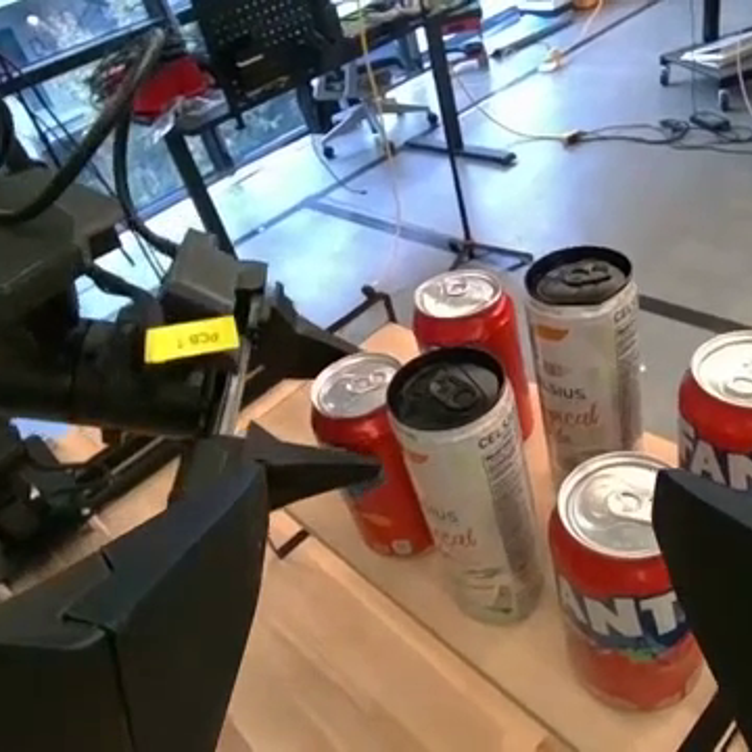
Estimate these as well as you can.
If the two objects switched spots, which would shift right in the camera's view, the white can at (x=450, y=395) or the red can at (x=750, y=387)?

the white can

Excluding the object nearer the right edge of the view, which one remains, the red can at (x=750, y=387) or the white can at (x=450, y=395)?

the white can

